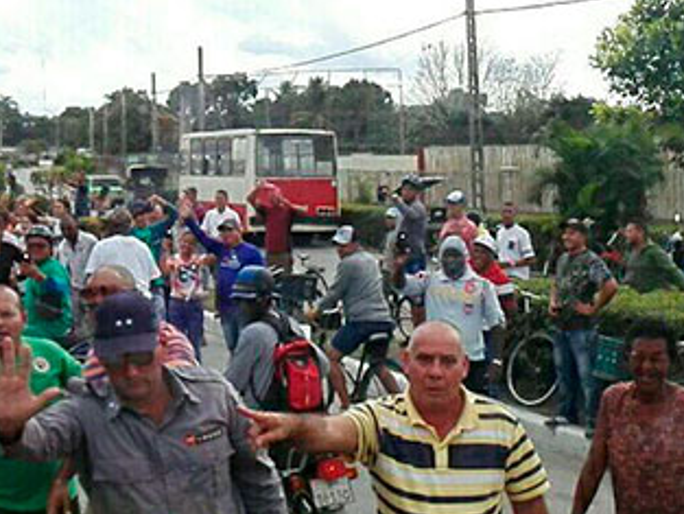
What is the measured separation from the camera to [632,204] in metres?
15.9

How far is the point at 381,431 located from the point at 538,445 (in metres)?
6.33

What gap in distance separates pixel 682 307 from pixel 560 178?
721 cm

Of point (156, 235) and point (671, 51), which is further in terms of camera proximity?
point (156, 235)

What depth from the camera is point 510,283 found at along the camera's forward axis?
1169cm

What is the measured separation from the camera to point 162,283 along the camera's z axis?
12133 millimetres

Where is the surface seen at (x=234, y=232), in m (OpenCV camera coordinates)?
(-1.02, -0.23, 12.47)

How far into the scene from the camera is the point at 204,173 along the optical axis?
37.2m

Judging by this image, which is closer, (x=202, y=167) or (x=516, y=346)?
(x=516, y=346)

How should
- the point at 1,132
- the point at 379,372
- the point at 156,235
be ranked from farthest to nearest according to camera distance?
1. the point at 1,132
2. the point at 156,235
3. the point at 379,372

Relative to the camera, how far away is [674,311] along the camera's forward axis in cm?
966

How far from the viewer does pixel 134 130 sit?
247 feet

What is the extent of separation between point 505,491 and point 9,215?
40.0 feet

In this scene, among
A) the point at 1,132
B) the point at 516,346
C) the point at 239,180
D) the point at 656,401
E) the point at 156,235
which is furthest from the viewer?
the point at 1,132

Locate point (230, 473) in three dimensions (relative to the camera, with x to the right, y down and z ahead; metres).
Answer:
(-0.33, 0.64, 3.82)

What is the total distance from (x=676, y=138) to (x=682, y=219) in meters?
10.2

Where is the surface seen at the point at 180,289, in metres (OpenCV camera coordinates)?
(-1.54, 0.32, 12.51)

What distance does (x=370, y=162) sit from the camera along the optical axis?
4319 cm

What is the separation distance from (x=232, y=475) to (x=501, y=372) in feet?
24.8

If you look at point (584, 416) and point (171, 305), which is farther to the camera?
point (171, 305)

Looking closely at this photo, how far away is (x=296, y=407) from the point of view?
237 inches

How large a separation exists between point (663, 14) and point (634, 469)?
5.10 feet

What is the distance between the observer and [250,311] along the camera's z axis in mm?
6508
